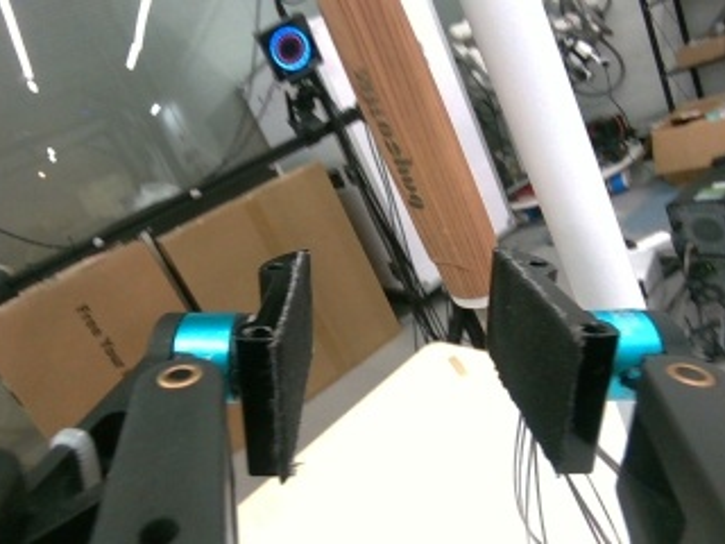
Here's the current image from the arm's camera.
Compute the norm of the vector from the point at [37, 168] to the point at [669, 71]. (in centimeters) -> roughly 329.7 cm
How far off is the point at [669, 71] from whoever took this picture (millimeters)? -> roughly 2630 mm
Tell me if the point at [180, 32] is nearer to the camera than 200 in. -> yep
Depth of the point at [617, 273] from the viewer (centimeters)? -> roughly 14.7 cm
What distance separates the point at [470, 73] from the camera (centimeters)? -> roughly 260.6 cm
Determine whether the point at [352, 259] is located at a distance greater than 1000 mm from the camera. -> yep
